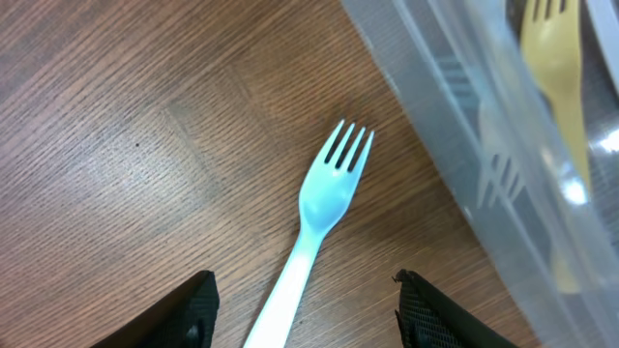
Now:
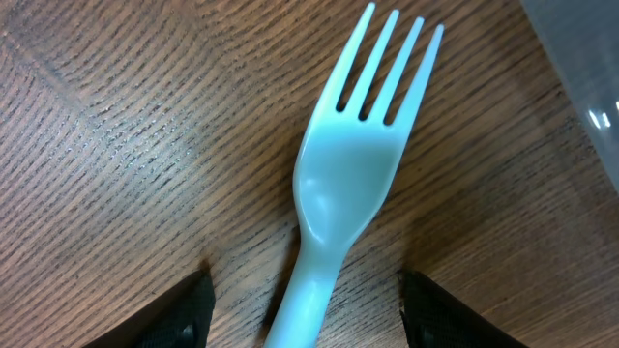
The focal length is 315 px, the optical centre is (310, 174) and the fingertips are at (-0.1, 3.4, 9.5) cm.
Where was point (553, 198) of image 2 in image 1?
[439, 220]
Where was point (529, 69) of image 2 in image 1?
[420, 151]
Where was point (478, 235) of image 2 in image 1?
[398, 237]
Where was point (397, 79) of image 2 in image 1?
[354, 150]
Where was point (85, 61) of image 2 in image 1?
[201, 126]
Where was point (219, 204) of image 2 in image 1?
[256, 205]
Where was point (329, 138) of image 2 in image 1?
[319, 176]
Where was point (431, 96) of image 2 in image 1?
[372, 159]
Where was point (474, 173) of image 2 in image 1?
[395, 201]
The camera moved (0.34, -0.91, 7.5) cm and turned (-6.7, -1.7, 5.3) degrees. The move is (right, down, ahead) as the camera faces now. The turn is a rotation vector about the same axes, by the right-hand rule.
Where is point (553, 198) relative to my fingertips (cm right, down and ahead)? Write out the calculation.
Same point in image 1: (439, 220)
Lens distortion: small
Without the rotation = (439, 220) rotated by (6.7, 1.7, -5.3) degrees = (451, 171)
Shift in x = 451 − 553 = -102 px
Pixels from centre = 451 − 310 = 141 px
Depth = (focal length × move right − pixels from centre × move ahead) / shift = (315 × 0.34 − 141 × 7.5) / (-102) = (107.1 − 1057.5) / (-102) = -950.4 / (-102) = 9.3 cm
Right of the camera = (x − centre x) × depth / focal length = (553 − 310) × 9.3 / 315 = 7.2 cm
Down from the camera = (y − centre y) × depth / focal length = (198 − 174) × 9.3 / 315 = 0.7 cm
From the fingertips = (right, down, depth) − fingertips = (7.2, 0.7, 9.3) − (-0.1, 3.4, 9.5) = (7.3, -2.7, -0.2) cm
Is that point where the fingertips would close? no
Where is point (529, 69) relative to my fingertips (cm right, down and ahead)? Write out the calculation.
Same point in image 1: (420, 151)
Lens distortion: small
Without the rotation = (420, 151) rotated by (6.7, 1.7, -5.3) degrees = (428, 102)
Shift in x = 428 − 529 = -101 px
Pixels from centre = 428 − 310 = 118 px
Depth = (focal length × move right − pixels from centre × move ahead) / shift = (315 × 0.34 − 118 × 7.5) / (-101) = (107.1 − 885) / (-101) = -777.9 / (-101) = 7.7 cm
Right of the camera = (x − centre x) × depth / focal length = (529 − 310) × 7.7 / 315 = 5.4 cm
Down from the camera = (y − centre y) × depth / focal length = (69 − 174) × 7.7 / 315 = -2.6 cm
From the fingertips = (right, down, depth) − fingertips = (5.4, -2.6, 7.7) − (-0.1, 3.4, 9.5) = (5.5, -6.0, -1.8) cm
Is that point where the fingertips would close? no
